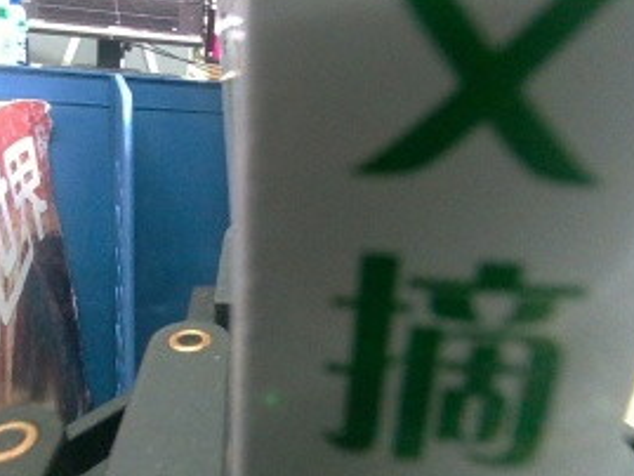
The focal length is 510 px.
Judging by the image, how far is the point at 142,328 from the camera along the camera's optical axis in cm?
24.7

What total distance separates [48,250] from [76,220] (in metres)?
0.02

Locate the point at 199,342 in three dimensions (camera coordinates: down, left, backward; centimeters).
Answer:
(1.8, 2.0, -8.6)

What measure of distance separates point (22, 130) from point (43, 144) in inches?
0.67

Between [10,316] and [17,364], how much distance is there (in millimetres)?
15

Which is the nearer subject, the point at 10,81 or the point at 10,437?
the point at 10,437

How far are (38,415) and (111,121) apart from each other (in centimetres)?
16.1

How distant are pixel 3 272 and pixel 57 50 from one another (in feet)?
6.16

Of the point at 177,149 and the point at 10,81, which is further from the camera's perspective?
the point at 177,149

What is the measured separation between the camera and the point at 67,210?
0.21m

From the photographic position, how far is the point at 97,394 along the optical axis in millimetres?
242

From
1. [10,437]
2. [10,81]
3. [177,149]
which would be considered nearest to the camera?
[10,437]

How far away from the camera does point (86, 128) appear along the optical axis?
0.659 ft

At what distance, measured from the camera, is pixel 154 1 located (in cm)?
159.6

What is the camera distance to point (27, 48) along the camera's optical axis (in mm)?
1256

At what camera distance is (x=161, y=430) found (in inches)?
2.55

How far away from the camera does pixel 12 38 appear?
1.19 metres

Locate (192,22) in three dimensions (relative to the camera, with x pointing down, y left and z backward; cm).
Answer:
(-72.2, 42.0, -166.1)

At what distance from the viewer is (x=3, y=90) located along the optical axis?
0.18 metres

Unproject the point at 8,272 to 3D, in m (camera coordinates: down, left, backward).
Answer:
(0.010, 0.092, -0.142)

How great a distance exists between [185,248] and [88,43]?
69.63 inches

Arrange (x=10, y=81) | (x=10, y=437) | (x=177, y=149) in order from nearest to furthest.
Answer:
(x=10, y=437), (x=10, y=81), (x=177, y=149)
